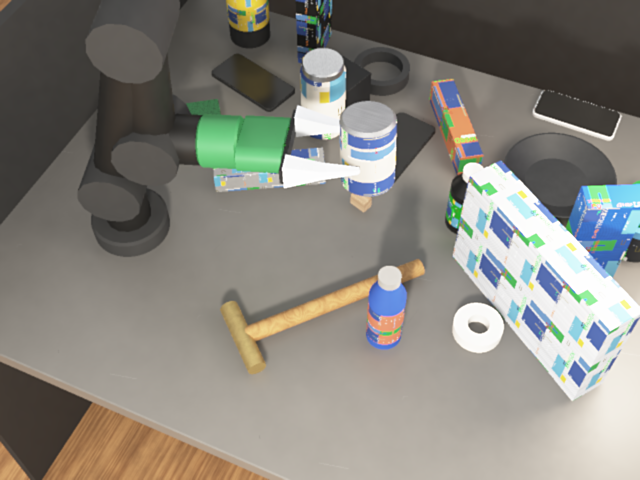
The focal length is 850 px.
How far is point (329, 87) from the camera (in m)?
1.339
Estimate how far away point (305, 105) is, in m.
1.389
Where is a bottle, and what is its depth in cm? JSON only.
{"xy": [386, 309], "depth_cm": 111.7}
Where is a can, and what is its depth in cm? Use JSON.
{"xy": [368, 147], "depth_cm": 107.7}
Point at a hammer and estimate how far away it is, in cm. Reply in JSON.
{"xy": [297, 315], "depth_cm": 121.0}
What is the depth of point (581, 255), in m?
1.063
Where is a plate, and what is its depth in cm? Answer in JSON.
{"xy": [559, 169], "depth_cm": 139.4}
